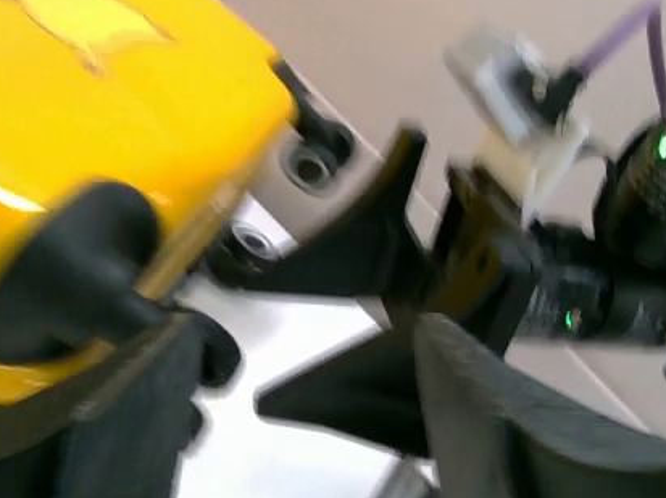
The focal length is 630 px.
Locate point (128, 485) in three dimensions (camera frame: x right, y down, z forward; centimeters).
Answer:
(-3.3, 3.8, 9.9)

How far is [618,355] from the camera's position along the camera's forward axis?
723 mm

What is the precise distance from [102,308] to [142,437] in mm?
162

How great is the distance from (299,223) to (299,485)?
1.216 feet

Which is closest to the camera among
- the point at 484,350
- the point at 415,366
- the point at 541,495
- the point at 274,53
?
the point at 541,495

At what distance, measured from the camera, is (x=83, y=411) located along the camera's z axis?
0.282 feet

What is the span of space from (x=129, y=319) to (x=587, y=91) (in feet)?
1.809

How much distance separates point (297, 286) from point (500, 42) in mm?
157

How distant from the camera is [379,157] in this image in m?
0.770

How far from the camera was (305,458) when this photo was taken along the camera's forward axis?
0.547 metres

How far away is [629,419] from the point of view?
73.4 centimetres

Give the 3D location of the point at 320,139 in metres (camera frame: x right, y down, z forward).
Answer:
(-0.011, -0.092, 0.531)

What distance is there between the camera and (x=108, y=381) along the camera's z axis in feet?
0.323

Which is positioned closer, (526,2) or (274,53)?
(274,53)

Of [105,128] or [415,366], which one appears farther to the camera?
[105,128]

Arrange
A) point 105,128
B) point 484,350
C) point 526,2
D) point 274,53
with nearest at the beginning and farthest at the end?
point 484,350
point 105,128
point 274,53
point 526,2

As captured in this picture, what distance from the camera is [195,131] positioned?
36.2 centimetres

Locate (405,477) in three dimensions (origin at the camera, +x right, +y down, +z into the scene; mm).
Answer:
(69, 218, 598)

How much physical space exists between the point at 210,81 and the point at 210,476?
0.291 m

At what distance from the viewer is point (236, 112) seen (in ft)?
1.340

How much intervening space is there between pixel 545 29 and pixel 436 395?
0.608 meters

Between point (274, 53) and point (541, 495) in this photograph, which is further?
point (274, 53)

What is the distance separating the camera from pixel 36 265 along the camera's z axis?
0.246 metres
